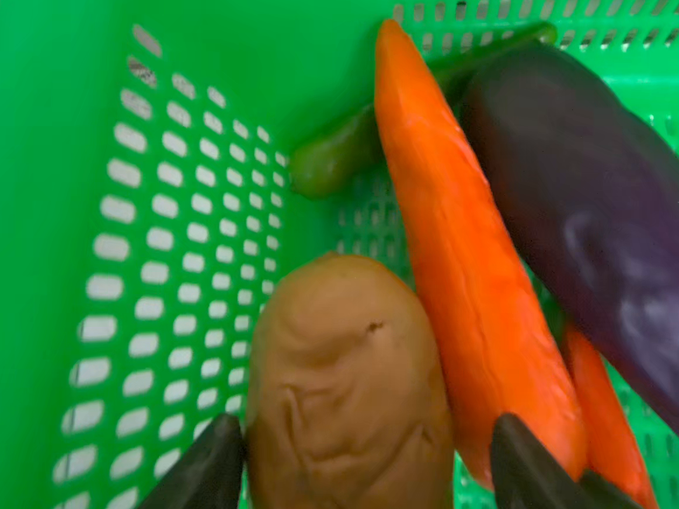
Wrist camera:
Of the two objects the carrot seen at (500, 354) and the potato, the farther one from the fingertips is the carrot.
In the photo, the purple aubergine appears, relative to the carrot, more to the right.
Considering only the image's vertical axis, the way the purple aubergine lies from the carrot is up.
